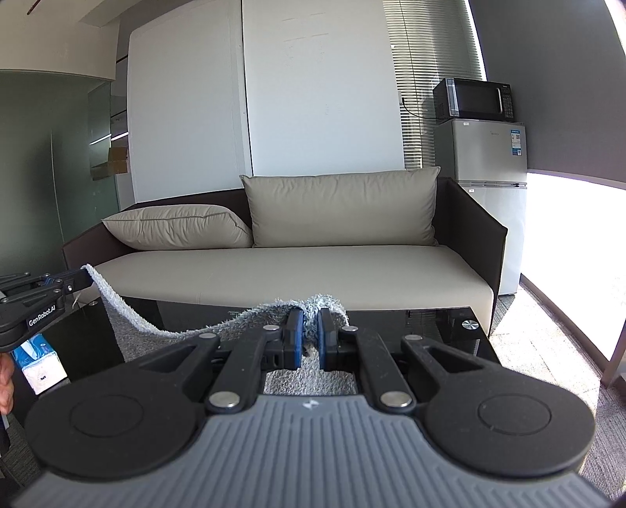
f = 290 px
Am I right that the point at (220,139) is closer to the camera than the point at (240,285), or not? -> no
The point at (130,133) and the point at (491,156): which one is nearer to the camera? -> the point at (491,156)
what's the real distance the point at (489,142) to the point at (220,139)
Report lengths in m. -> 1.62 m
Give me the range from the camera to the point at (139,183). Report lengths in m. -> 1.94 m
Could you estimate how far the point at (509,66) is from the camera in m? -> 1.19 m
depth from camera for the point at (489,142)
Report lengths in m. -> 1.29 m
